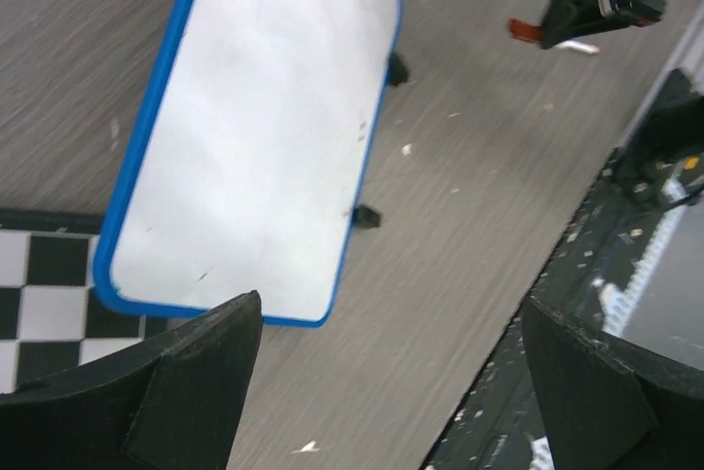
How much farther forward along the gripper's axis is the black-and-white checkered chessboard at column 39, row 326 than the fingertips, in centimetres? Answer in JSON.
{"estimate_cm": 6.7}

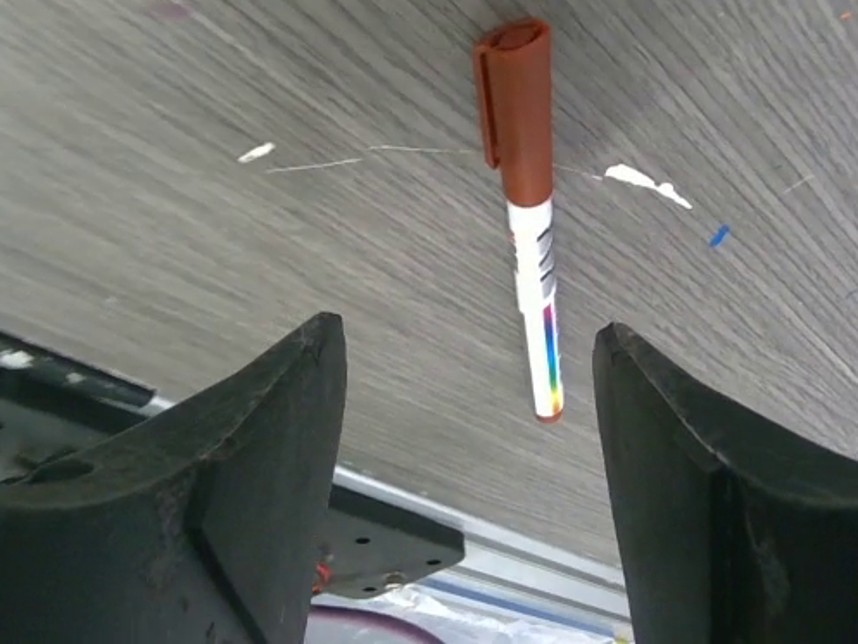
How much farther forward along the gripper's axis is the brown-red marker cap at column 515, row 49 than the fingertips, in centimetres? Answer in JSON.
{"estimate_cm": 3.3}

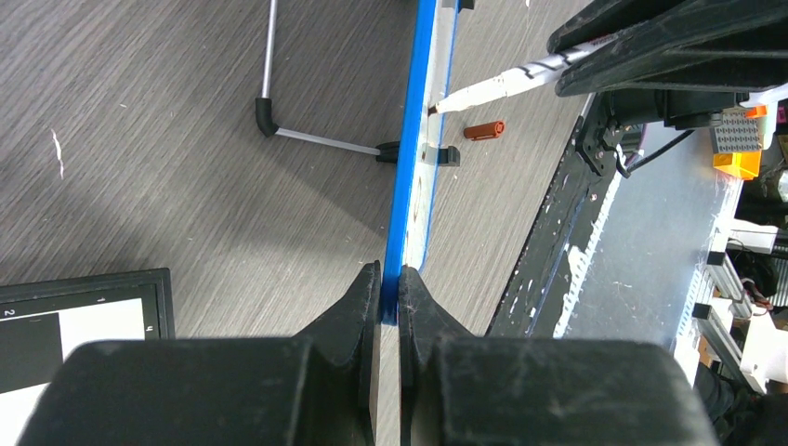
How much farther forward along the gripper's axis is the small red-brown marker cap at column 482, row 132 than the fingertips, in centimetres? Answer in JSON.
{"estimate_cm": 22.2}

